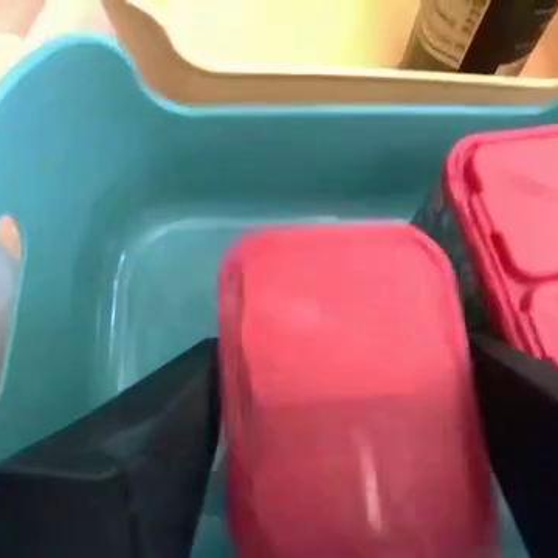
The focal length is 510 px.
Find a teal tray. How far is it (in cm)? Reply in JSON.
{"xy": [44, 140], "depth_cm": 13.4}
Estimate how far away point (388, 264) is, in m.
0.094
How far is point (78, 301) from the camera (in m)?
0.157
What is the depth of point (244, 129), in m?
0.172
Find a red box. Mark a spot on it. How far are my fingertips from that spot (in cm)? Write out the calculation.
Where the fingertips would meet: at (339, 362), depth: about 10.9 cm
Red box: at (347, 372), depth: about 8.6 cm
Forward = object depth - fingertip depth = 8.6 - 10.9 = -2.3 cm
Right of the fingertips: about -0.1 cm
Down from the fingertips: about -0.2 cm
Total distance = sqrt(forward^2 + right^2 + down^2) = sqrt((-2.3)^2 + (-0.1)^2 + (-0.2)^2) = 2.3 cm
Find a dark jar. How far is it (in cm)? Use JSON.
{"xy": [476, 37], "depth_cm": 17.9}
